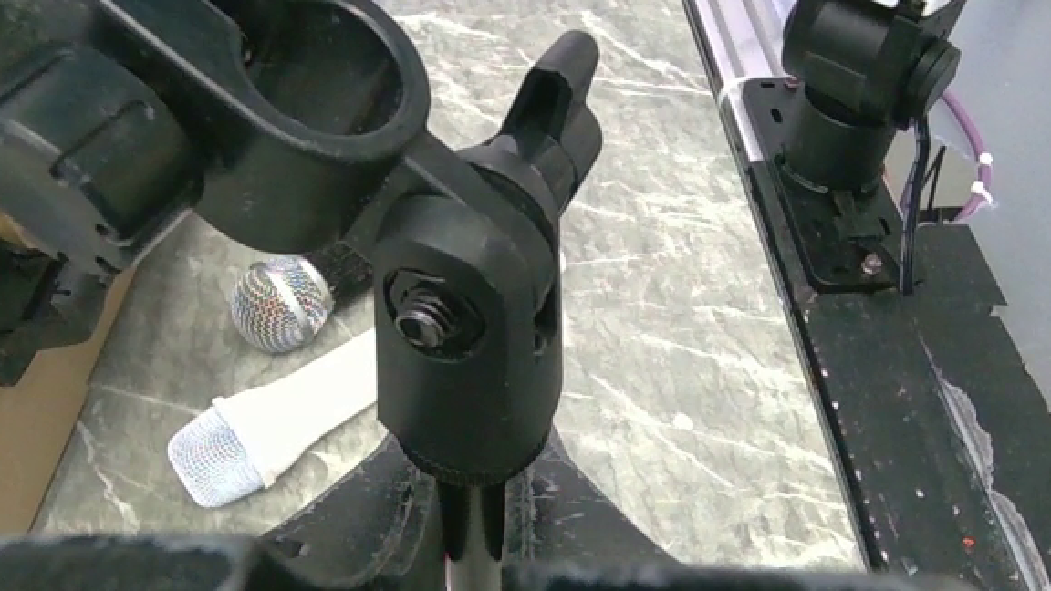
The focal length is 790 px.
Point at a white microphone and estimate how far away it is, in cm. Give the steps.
Pixel: (247, 438)
Edge pixels: (266, 384), (299, 458)
Size in the image = sqrt((299 - 266)^2 + (458 - 384)^2) = 81 px
True size ≈ 3.9 cm
Distance from the camera = focal length * true size / size in the image = 790 * 3.9 / 81 = 38.0 cm
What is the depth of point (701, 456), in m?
0.406
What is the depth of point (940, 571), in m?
0.367
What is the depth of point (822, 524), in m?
0.383
